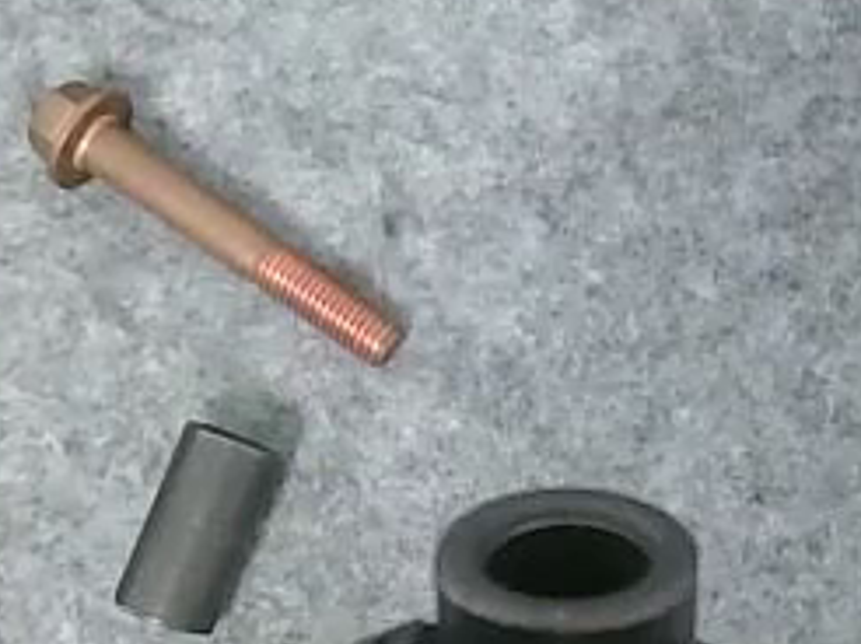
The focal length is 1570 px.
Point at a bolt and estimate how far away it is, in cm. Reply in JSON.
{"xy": [78, 127], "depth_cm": 27.9}
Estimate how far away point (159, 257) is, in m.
0.29
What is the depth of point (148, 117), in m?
0.29
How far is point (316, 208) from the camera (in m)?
0.29
